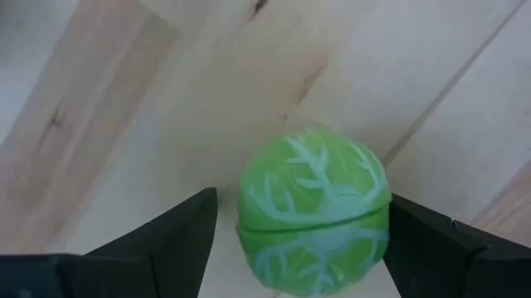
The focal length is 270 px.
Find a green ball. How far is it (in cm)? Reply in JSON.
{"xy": [316, 194], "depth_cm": 7.4}
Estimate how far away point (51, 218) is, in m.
0.113
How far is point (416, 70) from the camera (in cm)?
10.0
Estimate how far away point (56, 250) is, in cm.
11.5
